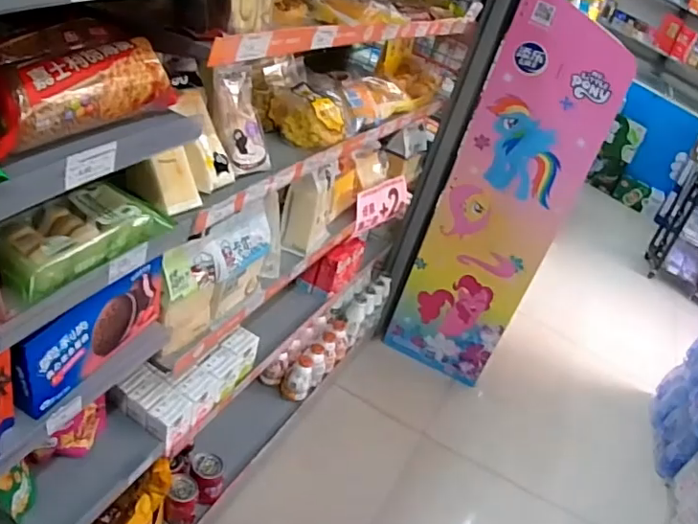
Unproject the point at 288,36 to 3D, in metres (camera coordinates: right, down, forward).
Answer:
(-0.069, -0.249, 0.614)

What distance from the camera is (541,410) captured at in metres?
1.79

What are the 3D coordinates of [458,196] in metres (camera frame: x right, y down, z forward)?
(0.276, -0.170, 1.477)

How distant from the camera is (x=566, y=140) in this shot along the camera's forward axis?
132.5 cm

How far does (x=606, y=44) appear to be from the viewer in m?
1.21

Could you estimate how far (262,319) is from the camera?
112.2 centimetres

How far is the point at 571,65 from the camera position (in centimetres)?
126.1

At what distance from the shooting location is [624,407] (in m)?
1.90

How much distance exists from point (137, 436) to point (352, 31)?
0.65 meters

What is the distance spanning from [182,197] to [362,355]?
3.784 feet

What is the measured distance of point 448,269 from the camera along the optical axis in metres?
1.61

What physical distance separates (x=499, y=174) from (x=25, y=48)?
1.18 meters

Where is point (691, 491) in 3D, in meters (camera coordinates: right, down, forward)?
(1.012, 0.665, 1.429)

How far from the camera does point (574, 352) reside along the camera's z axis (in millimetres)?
2278

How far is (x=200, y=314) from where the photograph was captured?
0.79 meters

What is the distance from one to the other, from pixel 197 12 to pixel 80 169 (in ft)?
0.70

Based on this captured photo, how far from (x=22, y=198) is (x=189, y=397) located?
550 millimetres

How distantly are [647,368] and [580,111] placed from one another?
1414 mm
